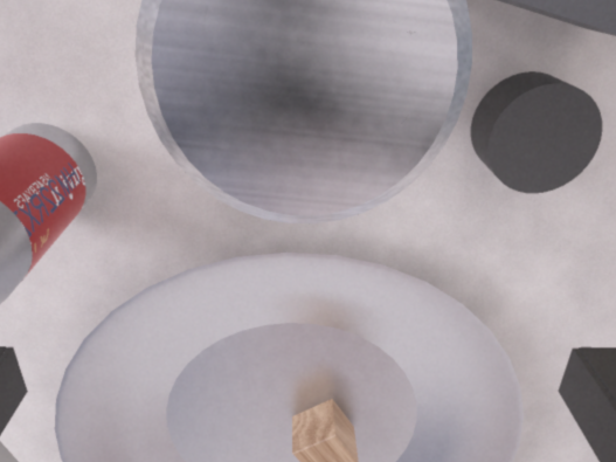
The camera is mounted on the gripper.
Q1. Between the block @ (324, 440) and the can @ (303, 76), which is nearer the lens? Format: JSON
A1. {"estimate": "can"}

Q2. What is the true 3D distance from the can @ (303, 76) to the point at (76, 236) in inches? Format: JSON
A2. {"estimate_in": 7.5}

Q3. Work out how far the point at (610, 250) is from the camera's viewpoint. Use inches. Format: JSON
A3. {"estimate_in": 10.3}

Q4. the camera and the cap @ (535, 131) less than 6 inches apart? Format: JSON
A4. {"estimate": false}

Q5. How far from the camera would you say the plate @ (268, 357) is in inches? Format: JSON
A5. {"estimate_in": 11.2}

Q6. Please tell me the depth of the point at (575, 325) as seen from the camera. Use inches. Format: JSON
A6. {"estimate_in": 11.2}

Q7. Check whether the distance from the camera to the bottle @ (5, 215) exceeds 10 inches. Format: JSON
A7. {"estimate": false}

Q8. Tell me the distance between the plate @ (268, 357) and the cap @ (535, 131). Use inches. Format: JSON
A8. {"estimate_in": 6.8}

